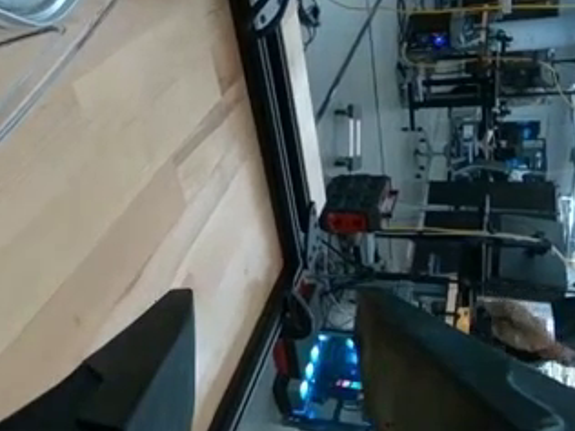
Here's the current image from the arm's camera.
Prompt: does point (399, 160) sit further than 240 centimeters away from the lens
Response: Yes

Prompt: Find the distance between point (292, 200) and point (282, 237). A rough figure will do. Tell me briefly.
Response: A straight line from point (292, 200) to point (282, 237) would be 4 centimeters long.

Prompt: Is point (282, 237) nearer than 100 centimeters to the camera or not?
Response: Yes

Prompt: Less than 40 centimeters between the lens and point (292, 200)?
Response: No

